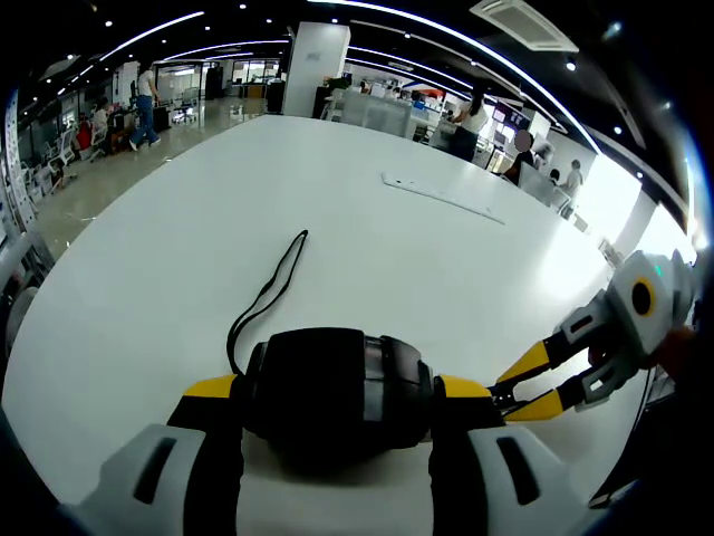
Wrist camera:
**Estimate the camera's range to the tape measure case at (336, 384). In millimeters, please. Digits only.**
68

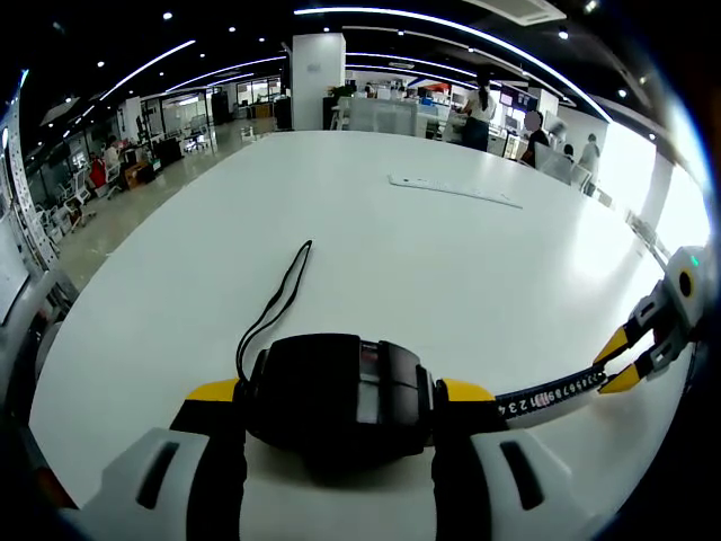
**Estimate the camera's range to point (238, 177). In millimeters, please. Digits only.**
430

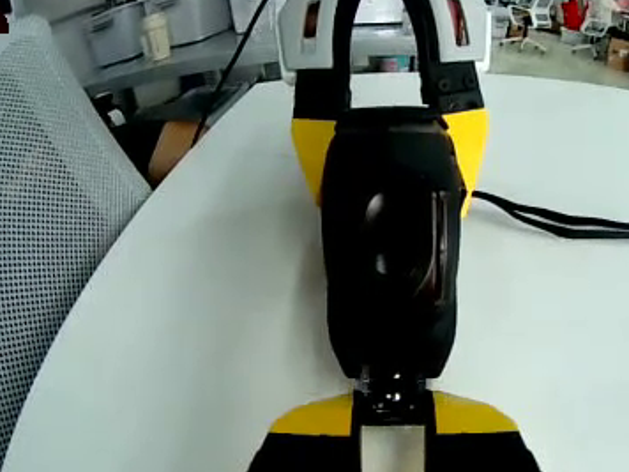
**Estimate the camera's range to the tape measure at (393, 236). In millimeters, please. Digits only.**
107

